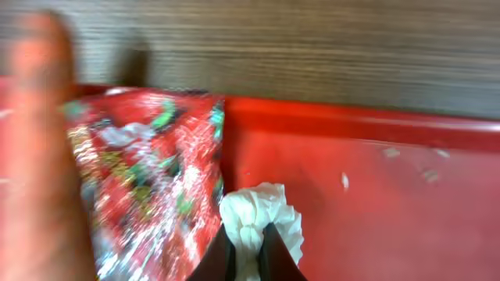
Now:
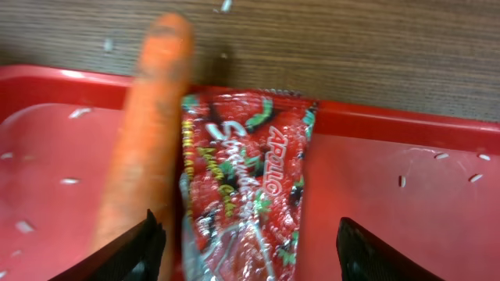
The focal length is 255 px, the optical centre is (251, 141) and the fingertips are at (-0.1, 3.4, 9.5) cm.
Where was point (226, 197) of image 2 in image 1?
[140, 201]
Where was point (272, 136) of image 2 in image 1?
[180, 137]
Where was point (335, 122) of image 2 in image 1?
[255, 118]
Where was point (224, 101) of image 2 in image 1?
[120, 103]
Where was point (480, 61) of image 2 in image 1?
[437, 40]
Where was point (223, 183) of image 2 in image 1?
[135, 187]
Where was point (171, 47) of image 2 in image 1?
[40, 51]
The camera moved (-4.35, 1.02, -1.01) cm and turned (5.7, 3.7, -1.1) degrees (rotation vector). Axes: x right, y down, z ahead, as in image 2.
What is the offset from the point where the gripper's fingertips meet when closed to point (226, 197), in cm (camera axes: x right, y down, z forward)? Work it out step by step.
Same point in image 1: (140, 201)
Lens distortion: small
Corrected for the turn = (140, 201) rotated by (-5.7, -3.7, 1.1) degrees = (115, 228)
Parallax in x = 115 - 226 = -111 px
Pixels from centre = 115 - 251 = -136 px
Depth = (focal length * move right - pixels from centre * move ahead) / parallax = (255 * (-4.35) - (-136) * (-1.01)) / (-111) = (-1109.25 - 137.36) / (-111) = -1246.61 / (-111) = 11.2 cm
Right of the camera = (x - centre x) * depth / focal length = (226 - 251) * 11.2 / 255 = -1.1 cm
Down from the camera = (y - centre y) * depth / focal length = (197 - 141) * 11.2 / 255 = 2.5 cm
Offset = (right, down, depth) - fingertips = (-1.1, 2.5, 11.2) - (-0.1, 3.4, 9.5) = (-1.0, -0.9, 1.7) cm
Between the fingers? no
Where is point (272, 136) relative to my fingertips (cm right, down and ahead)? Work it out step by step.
Same point in image 1: (180, 137)
Lens distortion: small
Corrected for the turn = (180, 137) rotated by (-5.7, -3.7, 1.1) degrees = (161, 161)
Parallax in x = 161 - 272 = -111 px
Pixels from centre = 161 - 251 = -90 px
Depth = (focal length * move right - pixels from centre * move ahead) / parallax = (255 * (-4.35) - (-90) * (-1.01)) / (-111) = (-1109.25 - 90.9) / (-111) = -1200.15 / (-111) = 10.8 cm
Right of the camera = (x - centre x) * depth / focal length = (272 - 251) * 10.8 / 255 = 0.9 cm
Down from the camera = (y - centre y) * depth / focal length = (136 - 141) * 10.8 / 255 = -0.2 cm
Offset = (right, down, depth) - fingertips = (0.9, -0.2, 10.8) - (-0.1, 3.4, 9.5) = (1.0, -3.6, 1.3) cm
Between the fingers? no
